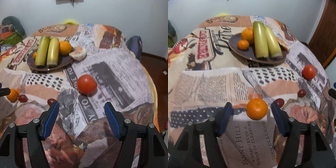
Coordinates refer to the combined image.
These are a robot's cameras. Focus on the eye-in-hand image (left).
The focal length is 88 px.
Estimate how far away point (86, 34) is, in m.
0.472
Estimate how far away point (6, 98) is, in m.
0.196
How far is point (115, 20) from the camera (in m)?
1.036
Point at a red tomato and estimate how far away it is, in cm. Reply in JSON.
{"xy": [87, 84], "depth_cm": 20.1}
